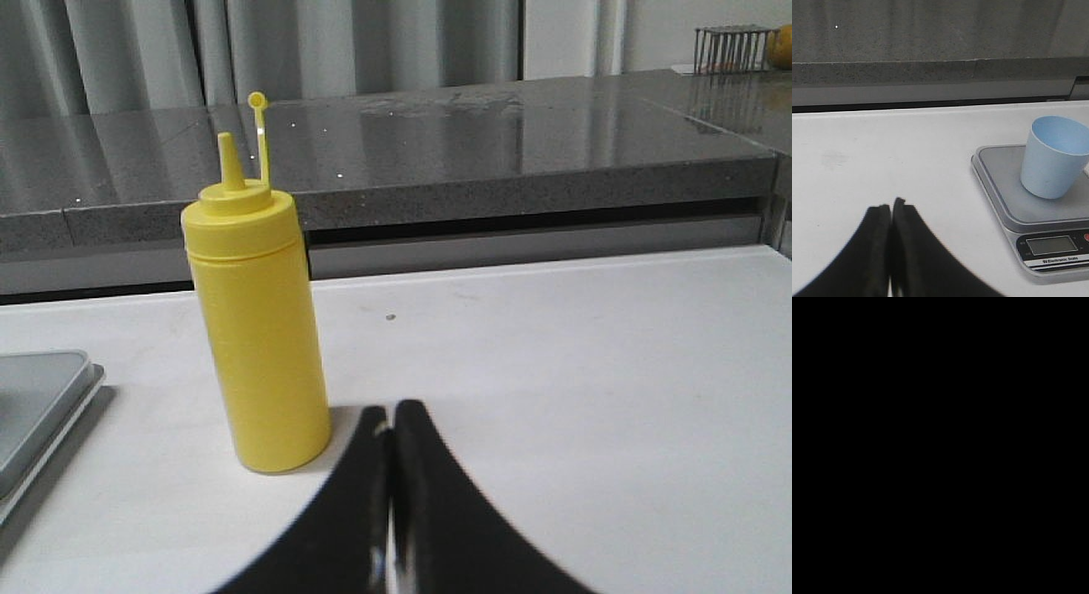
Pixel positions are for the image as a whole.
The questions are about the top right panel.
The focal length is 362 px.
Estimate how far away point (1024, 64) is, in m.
0.64
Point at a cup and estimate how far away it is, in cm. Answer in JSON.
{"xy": [1056, 156], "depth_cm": 40.1}
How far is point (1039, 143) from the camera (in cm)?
41.1
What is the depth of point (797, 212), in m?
0.46
